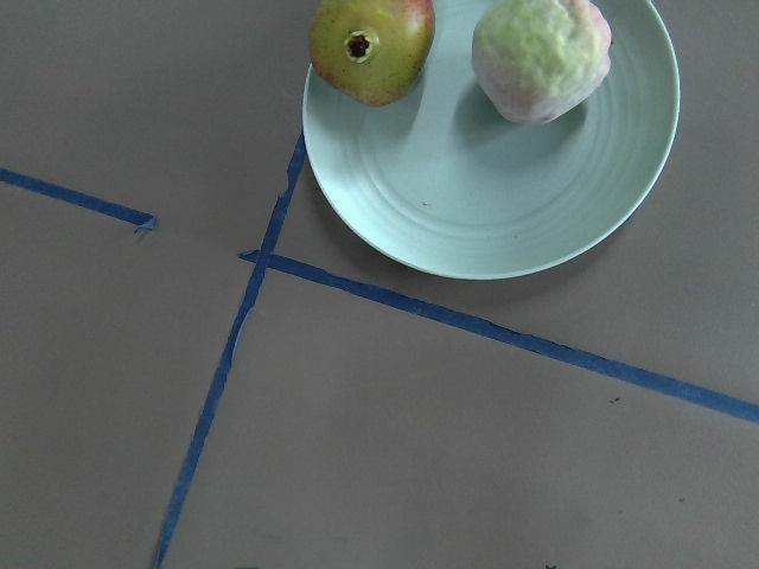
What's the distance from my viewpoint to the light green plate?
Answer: 35.8 cm
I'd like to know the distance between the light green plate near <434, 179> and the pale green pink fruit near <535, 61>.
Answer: 9.9 cm
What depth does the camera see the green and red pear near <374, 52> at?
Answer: 30.3 cm
